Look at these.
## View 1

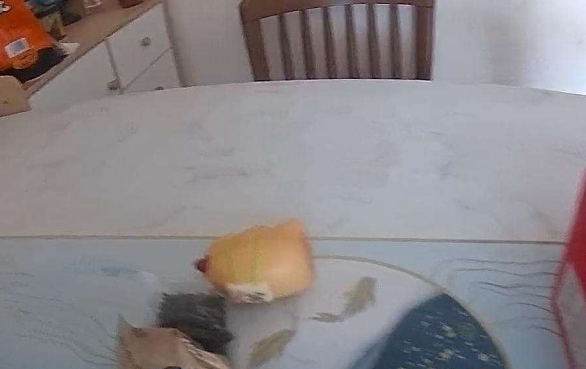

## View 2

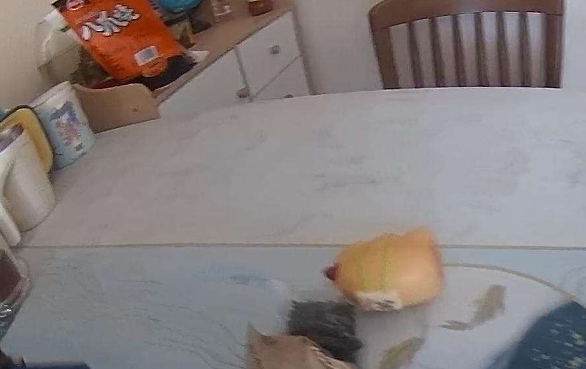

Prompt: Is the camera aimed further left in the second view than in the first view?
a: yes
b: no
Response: a

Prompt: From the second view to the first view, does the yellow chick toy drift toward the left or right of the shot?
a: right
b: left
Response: b

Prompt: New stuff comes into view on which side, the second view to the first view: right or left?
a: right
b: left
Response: a

